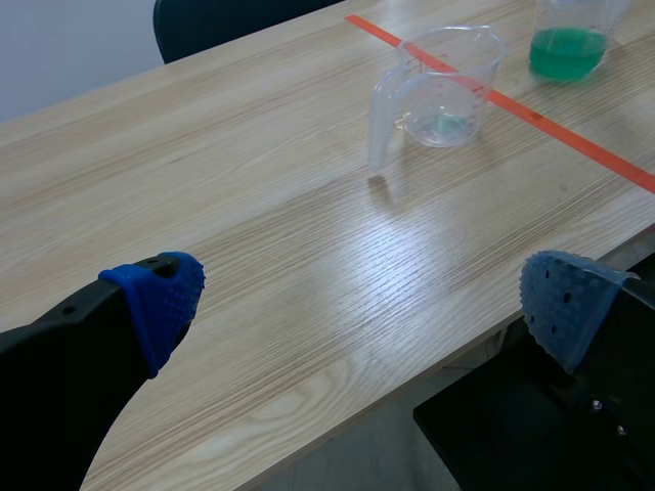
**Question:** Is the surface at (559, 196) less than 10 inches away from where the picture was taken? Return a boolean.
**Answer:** False

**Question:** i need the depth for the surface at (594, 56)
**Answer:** ~17.0 inches.

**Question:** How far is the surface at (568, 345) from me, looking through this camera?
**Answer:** ~3.7 inches.

